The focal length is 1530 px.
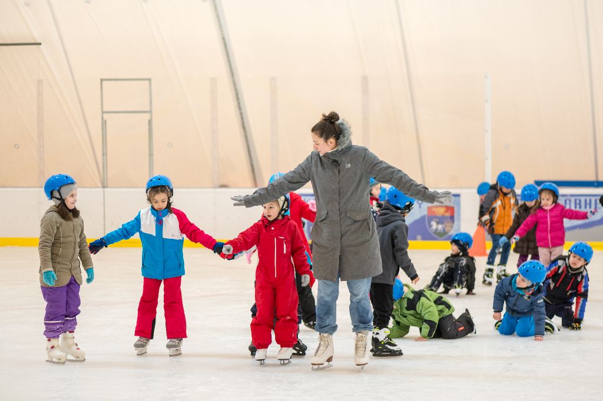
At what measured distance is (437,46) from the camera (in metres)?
25.1

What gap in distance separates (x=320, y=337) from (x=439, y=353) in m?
1.15

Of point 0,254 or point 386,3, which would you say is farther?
point 386,3

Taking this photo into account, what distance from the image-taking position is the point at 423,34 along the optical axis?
82.3ft

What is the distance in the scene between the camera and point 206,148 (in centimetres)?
2397

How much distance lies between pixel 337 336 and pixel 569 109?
15.0m

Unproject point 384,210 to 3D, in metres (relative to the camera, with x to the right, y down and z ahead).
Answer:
(0.51, 0.06, 9.38)

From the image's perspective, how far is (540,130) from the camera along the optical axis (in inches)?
957

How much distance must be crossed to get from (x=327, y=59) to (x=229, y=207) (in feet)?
12.6

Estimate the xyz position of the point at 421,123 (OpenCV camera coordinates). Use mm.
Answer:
(1925, -1234, 24578)

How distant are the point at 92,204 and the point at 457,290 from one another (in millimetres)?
10329

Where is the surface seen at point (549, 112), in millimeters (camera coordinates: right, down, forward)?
(3939, -1400, 24344)

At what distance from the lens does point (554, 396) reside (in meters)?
7.20

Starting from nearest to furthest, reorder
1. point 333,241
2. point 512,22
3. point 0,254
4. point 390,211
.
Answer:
point 333,241 → point 390,211 → point 0,254 → point 512,22

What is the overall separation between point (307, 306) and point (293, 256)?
4.54 ft

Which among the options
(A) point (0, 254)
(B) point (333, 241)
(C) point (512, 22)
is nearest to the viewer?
(B) point (333, 241)

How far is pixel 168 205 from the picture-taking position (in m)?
8.90

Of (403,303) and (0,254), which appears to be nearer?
(403,303)

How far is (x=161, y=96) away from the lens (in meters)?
24.1

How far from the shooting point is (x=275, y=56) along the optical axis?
2552cm

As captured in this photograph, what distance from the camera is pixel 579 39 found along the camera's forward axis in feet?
80.6

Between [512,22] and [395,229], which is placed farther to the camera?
[512,22]

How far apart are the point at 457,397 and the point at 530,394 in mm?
363
